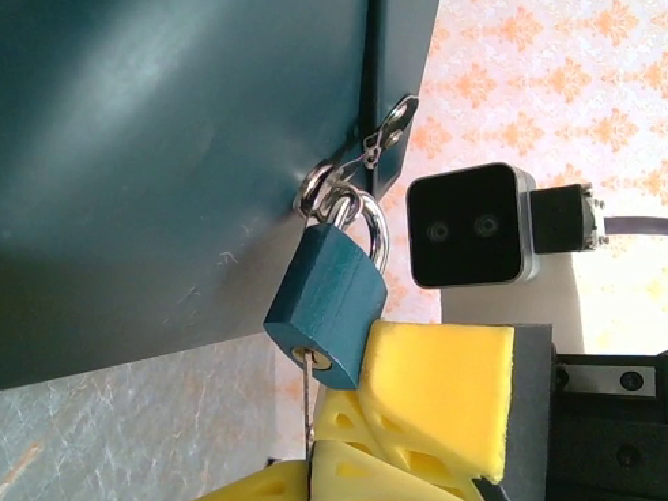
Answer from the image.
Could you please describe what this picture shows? A teal padlock with a key in it hangs from a metal latch on a dark box or cabinet, with yellow gripper fingers close by, a small black camera-like device to the right, and orange-patterned wallpaper behind.
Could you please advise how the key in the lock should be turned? Gently, while holding the lock steady.
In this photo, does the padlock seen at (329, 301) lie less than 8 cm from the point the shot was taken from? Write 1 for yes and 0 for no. 0
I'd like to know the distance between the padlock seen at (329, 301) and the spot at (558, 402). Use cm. 10.2 cm
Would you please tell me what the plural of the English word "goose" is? The plural of "goose" is "geese".
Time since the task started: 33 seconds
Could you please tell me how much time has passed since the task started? 33 seconds have passed since the task started.
